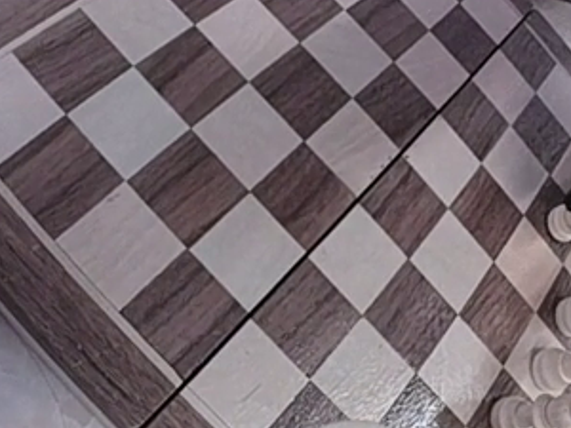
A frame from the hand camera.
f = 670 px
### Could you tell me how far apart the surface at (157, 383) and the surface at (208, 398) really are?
0.017 metres

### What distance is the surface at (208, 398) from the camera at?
0.201 metres

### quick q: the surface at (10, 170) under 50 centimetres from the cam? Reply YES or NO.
YES

